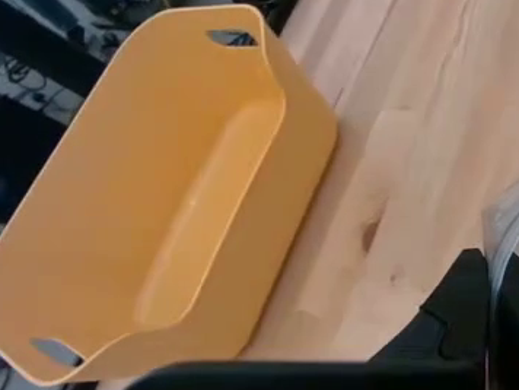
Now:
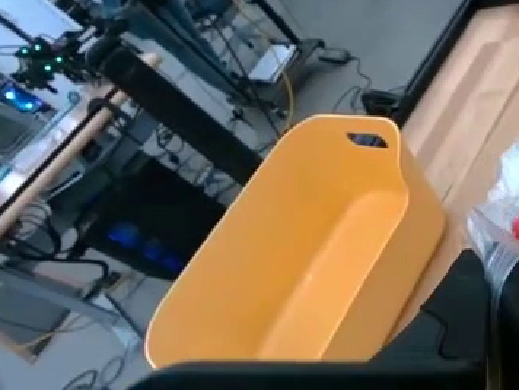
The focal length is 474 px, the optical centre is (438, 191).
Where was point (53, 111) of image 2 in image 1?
out of view
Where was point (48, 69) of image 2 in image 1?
out of view
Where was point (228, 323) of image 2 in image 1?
[91, 271]
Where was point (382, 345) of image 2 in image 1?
[278, 272]
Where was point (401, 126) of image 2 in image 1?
[282, 25]
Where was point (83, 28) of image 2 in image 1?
out of view
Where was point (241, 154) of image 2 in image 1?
hidden
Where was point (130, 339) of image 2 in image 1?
hidden
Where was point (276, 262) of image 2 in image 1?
[143, 194]
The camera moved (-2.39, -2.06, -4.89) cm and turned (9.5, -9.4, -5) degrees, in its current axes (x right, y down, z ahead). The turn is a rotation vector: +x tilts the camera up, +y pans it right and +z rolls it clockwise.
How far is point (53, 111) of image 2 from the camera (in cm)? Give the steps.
Match in image 1: out of view, so can't triangulate
Depth by eye ≈ 239.6 cm
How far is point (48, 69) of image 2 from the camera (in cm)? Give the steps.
Match in image 1: out of view, so can't triangulate
Depth by eye ≈ 219.9 cm
